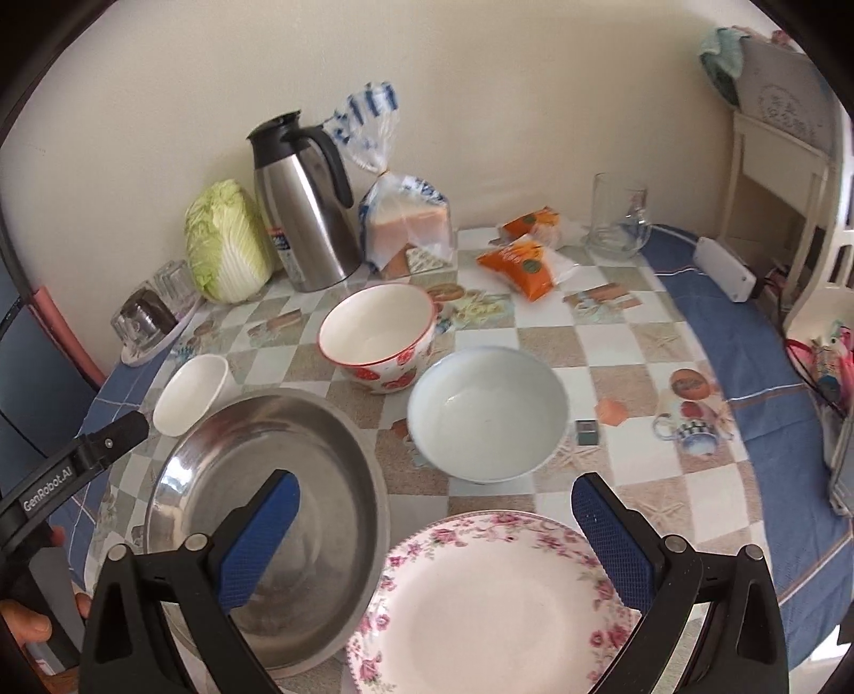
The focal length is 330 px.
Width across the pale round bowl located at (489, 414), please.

approximately 11.5 cm

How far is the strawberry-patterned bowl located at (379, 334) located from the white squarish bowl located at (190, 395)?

approximately 25.5 cm

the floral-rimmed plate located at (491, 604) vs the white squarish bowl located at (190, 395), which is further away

the white squarish bowl

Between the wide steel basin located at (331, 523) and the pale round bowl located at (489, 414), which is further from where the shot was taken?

the pale round bowl

